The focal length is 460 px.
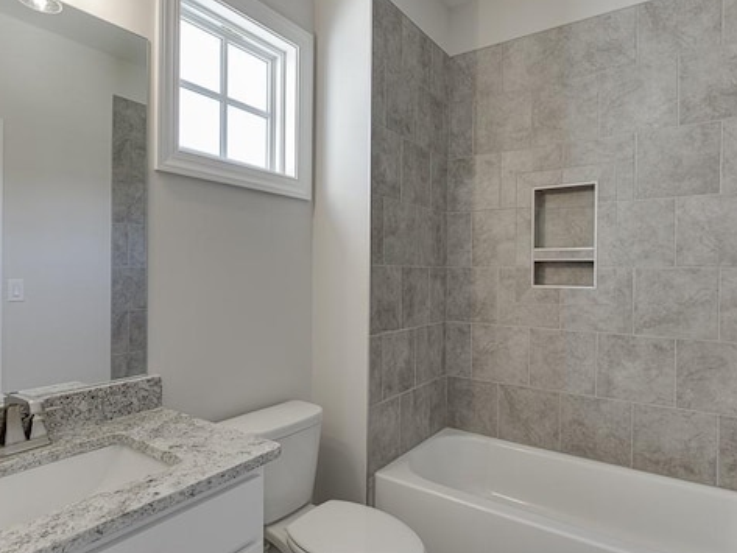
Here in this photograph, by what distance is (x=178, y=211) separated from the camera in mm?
1534

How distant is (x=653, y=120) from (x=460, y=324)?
128 centimetres

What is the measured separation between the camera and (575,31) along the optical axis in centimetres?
220

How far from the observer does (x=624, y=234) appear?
2.10 meters

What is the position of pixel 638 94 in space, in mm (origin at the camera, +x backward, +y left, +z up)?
(-2069, -1179, 801)

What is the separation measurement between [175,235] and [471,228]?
1537mm

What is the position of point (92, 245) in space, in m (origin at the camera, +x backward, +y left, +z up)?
(-1.29, 0.80, 0.09)

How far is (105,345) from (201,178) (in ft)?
2.10

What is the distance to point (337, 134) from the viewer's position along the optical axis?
6.65 ft

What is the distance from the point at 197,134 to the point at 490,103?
1516 mm

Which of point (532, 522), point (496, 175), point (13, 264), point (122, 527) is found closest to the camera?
point (122, 527)

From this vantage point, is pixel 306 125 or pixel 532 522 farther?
pixel 306 125

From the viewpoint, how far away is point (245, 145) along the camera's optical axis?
1924 millimetres

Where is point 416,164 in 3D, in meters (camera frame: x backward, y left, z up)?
(-2.26, -0.23, 0.55)

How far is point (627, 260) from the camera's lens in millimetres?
2092

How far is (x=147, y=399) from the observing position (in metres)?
1.41

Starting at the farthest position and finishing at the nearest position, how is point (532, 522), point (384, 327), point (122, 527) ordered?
point (384, 327) > point (532, 522) > point (122, 527)

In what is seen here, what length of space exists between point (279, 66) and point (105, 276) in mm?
1226

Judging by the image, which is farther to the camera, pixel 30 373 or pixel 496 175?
pixel 496 175

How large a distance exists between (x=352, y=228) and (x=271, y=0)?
1.00 metres

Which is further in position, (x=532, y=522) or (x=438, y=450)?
(x=438, y=450)

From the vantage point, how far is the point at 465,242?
8.19 feet

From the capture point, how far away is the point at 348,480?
1989mm
